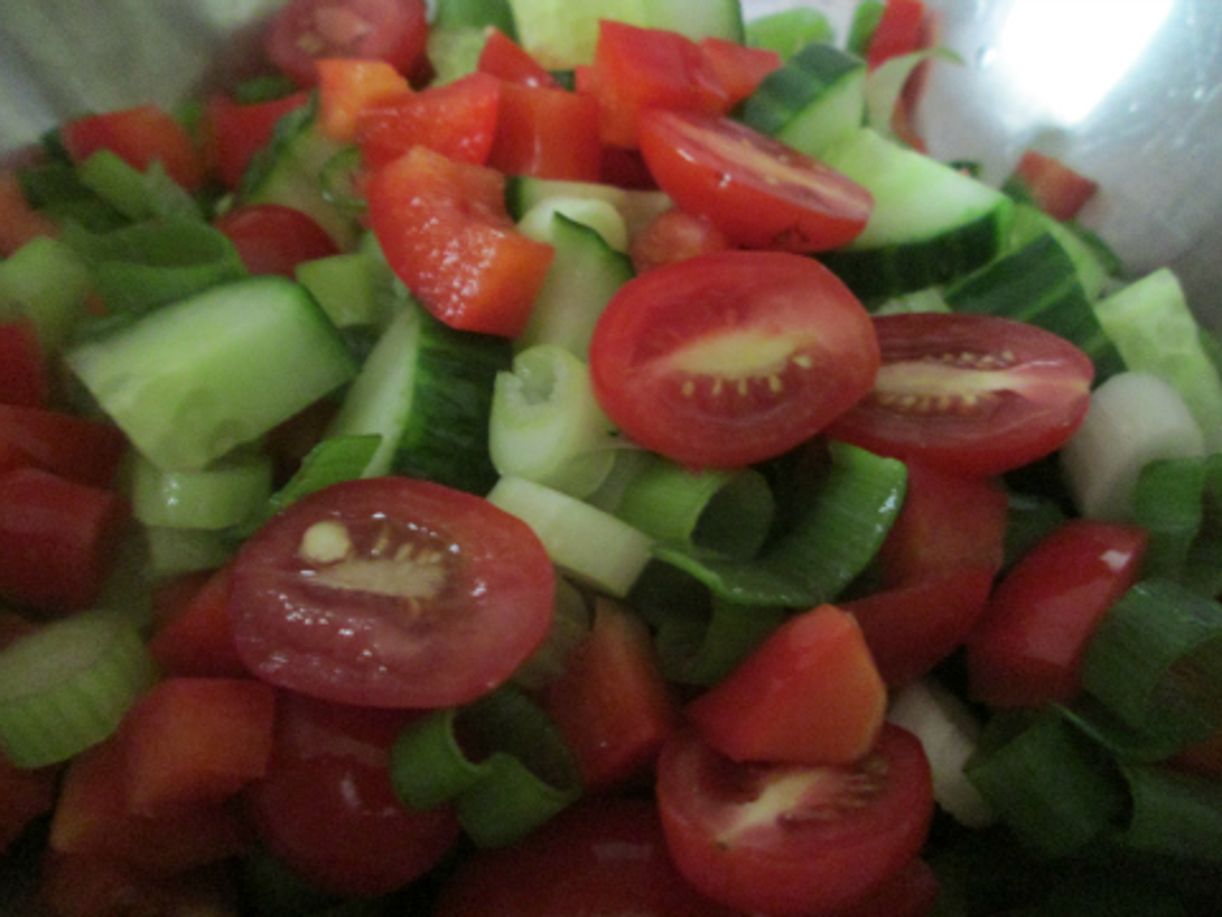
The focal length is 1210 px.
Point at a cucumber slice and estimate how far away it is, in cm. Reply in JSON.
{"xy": [215, 370], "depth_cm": 12.0}
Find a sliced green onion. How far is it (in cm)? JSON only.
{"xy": [813, 538], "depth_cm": 12.0}
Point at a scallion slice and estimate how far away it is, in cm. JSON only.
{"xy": [492, 770], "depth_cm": 11.0}
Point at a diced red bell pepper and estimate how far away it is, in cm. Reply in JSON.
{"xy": [456, 243], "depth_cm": 12.8}
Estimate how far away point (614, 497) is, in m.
0.13
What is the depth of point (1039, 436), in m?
0.12
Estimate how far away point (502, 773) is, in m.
0.11
